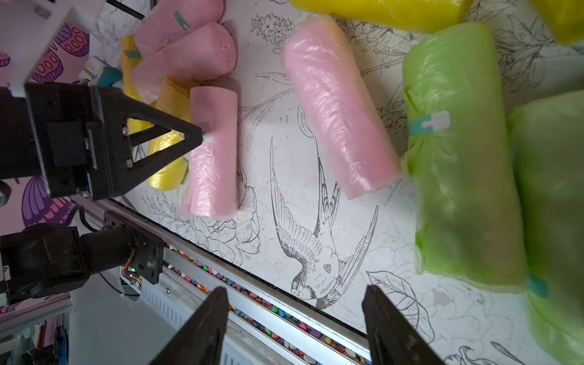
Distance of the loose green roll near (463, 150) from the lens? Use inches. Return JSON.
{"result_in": 5.0}
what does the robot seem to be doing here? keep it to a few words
sorting or picking up plastic rolls
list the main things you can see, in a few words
pink, green and yellow rolls, printed tabletop, black robot gripper parts
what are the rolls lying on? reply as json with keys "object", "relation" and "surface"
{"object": "rolls", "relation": "on", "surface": "table with a bird and flower print"}
